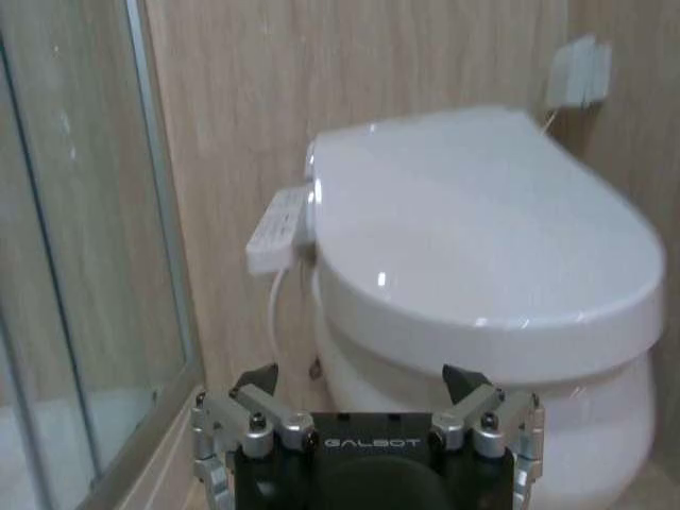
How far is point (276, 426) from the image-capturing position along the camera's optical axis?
4.91 inches

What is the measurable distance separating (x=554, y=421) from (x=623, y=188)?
68.2 centimetres

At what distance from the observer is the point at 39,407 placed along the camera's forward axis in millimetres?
510

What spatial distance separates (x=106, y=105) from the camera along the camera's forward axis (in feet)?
2.26

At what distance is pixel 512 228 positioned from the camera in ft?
1.09

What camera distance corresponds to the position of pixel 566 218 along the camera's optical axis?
333 mm

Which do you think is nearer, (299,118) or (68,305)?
(68,305)

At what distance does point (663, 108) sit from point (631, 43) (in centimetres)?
13.1

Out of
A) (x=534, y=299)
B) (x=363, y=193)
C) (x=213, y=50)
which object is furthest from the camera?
(x=213, y=50)

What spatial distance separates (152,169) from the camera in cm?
83.4

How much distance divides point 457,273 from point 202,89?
2.629 ft

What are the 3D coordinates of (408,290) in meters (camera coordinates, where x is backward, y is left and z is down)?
(-0.289, -0.054, 0.019)

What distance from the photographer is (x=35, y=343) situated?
20.13 inches

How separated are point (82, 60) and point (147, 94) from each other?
19.6 cm

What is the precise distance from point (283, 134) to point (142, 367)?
523mm

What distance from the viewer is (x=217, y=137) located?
88.0 centimetres

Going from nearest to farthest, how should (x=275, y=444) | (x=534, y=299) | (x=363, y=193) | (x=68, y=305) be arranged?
(x=275, y=444), (x=534, y=299), (x=363, y=193), (x=68, y=305)

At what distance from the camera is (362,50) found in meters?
0.88

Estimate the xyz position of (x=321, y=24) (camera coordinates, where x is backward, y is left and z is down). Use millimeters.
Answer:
(-862, 59, -446)

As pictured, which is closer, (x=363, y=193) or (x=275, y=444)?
(x=275, y=444)

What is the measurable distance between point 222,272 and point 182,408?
273mm

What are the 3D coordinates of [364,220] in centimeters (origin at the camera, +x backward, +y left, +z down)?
(-39.2, -2.3, -3.5)
